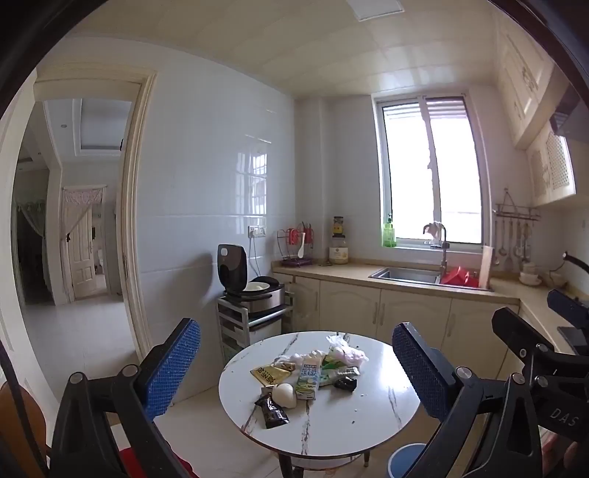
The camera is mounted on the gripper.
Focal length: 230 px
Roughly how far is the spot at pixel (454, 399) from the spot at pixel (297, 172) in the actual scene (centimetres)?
approximately 208.9 centimetres

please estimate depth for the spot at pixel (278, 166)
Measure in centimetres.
approximately 178.9 centimetres

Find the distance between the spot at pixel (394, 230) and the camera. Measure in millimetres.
approximately 1784 millimetres

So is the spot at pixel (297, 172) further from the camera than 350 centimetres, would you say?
no

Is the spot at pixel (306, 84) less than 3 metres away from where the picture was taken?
yes

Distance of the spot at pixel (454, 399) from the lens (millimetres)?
approximately 55 millimetres

